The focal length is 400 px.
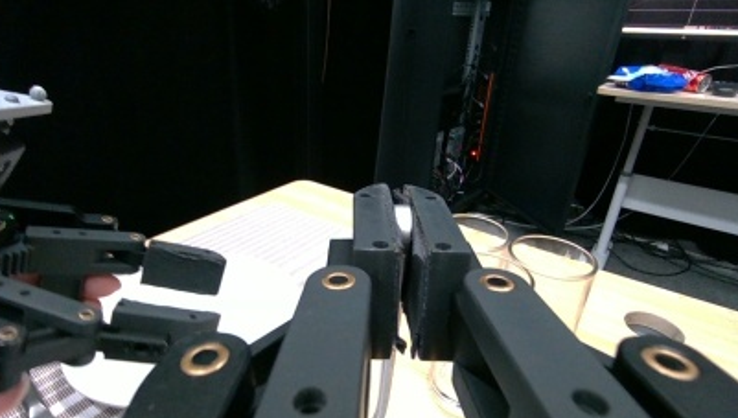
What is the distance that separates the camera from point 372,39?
135.1cm

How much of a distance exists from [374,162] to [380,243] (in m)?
1.451

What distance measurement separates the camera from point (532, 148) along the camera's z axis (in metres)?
1.734

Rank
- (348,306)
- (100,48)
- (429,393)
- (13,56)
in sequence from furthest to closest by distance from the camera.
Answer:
(100,48), (13,56), (429,393), (348,306)

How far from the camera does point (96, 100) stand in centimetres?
111.6

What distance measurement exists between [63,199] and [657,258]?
2.218 m

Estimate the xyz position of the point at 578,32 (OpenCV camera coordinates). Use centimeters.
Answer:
(75.5, -63.6, 143.9)

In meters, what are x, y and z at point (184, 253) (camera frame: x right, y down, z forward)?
(-0.096, 0.023, 0.206)

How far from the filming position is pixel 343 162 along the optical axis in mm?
1599

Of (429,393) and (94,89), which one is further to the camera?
(94,89)

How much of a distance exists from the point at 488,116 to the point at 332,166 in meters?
0.849

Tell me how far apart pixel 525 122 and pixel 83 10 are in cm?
162.9

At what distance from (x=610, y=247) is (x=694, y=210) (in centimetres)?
34.7

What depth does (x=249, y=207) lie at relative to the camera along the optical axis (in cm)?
62.0

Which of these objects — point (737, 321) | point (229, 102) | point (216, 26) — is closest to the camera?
point (737, 321)

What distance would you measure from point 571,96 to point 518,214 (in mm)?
581

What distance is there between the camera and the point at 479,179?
205.0 cm

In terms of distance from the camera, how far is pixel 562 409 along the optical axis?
0.047 m

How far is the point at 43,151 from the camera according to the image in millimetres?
1049

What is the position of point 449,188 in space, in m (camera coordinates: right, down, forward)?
(0.380, -0.095, 1.887)

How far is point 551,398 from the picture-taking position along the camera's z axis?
49mm

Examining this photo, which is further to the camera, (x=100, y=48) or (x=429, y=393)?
(x=100, y=48)

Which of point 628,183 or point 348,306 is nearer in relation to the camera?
point 348,306
